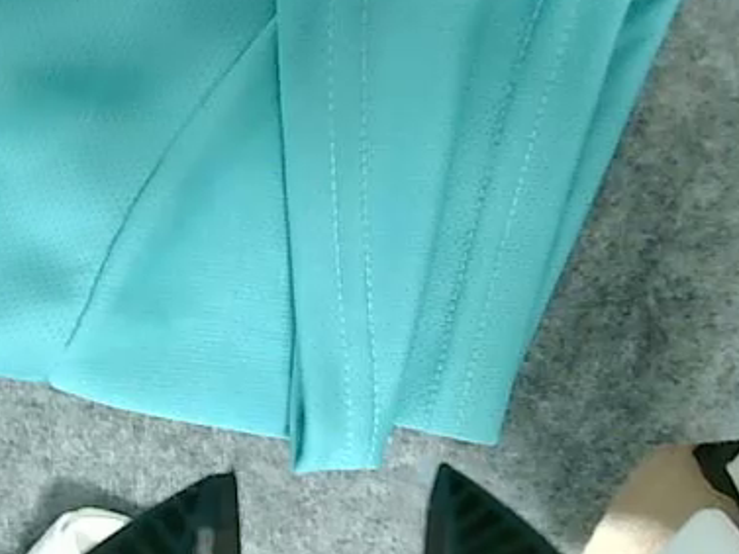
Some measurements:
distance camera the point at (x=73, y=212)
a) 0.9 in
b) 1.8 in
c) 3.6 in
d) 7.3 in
d
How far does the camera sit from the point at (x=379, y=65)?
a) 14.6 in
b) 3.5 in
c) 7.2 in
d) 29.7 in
c
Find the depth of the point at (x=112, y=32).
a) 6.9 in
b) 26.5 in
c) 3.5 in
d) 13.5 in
a
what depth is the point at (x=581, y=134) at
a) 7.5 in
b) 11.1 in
a
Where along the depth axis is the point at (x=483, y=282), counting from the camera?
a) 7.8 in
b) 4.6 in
a
